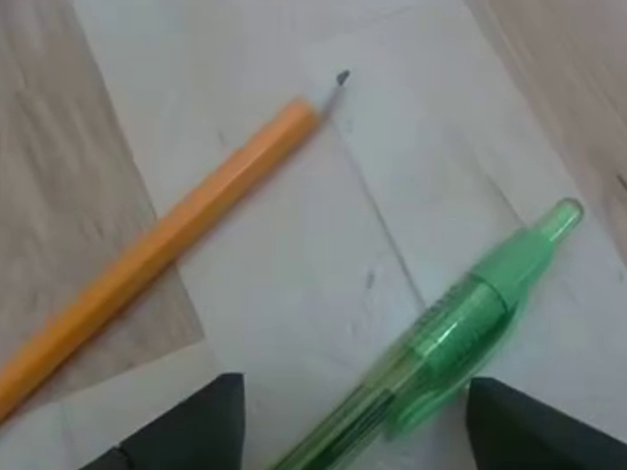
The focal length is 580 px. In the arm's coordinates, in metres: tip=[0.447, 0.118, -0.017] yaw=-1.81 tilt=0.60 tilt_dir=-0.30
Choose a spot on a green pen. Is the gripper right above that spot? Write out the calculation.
Green pen: at (445, 339)
Going straight down, the gripper lands at: (359, 397)
Offset right in the image ≈ 0.016 m
Offset up in the image ≈ 0.011 m
Image right, in the arm's axes = (cos(yaw), sin(yaw)) = (cos(-1.81), sin(-1.81)) = (-0.237, -0.972)
Image up, in the arm's axes = (-sin(yaw), cos(yaw)) = (0.972, -0.237)
Move = offset right · image right + offset up · image up = 0.016 · (-0.237, -0.972) + 0.011 · (0.972, -0.237) = (0.007, -0.018) m
Target = tip + move = (0.447, 0.118) + (0.007, -0.018) = (0.454, 0.100) m
Length of the move = √(0.007² + (-0.018)²) = 0.019 m
Lined up (within 0.02 m)? 0.019 < 0.02, so yes
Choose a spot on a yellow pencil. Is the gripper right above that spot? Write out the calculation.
Yellow pencil: at (105, 288)
Going straight down, the gripper lands at: (359, 397)
Offset right in the image ≈ -0.047 m
Offset up in the image ≈ 0.019 m
Image right, in the arm's axes = (cos(yaw), sin(yaw)) = (cos(-1.81), sin(-1.81)) = (-0.237, -0.972)
Image up, in the arm's axes = (-sin(yaw), cos(yaw)) = (0.972, -0.237)
Move = offset right · image right + offset up · image up = -0.047 · (-0.237, -0.972) + 0.019 · (0.972, -0.237) = (0.030, 0.041) m
Target = tip + move = (0.447, 0.118) + (0.030, 0.041) = (0.477, 0.159) m
Length of the move = √(0.030² + 0.041²) = 0.051 m
Lined up (within 0.02 m)? 0.051 ≥ 0.02, so no
